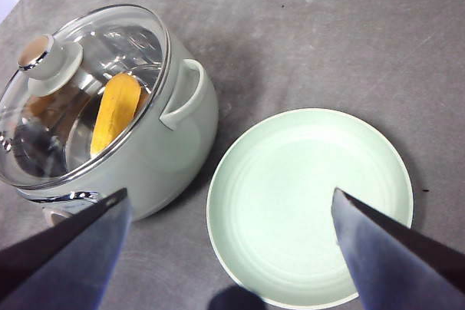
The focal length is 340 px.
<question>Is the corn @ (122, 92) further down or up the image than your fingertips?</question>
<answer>Up</answer>
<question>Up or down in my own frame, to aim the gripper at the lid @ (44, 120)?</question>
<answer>Down</answer>
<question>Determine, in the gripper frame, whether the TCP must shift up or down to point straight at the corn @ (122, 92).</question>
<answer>Down</answer>
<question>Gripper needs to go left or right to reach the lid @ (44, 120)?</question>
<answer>Left</answer>
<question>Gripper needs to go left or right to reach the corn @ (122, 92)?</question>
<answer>Left</answer>
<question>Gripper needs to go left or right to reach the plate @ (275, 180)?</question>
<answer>Right</answer>
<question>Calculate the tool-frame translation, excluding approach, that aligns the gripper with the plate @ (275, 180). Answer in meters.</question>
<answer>0.049 meters to the right, 0.117 meters down</answer>
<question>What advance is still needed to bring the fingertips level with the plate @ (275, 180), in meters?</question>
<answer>0.219 meters</answer>
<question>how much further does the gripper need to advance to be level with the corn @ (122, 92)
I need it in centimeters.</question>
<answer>31.1 centimeters</answer>
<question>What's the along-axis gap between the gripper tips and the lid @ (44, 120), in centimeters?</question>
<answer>29.6 centimeters</answer>
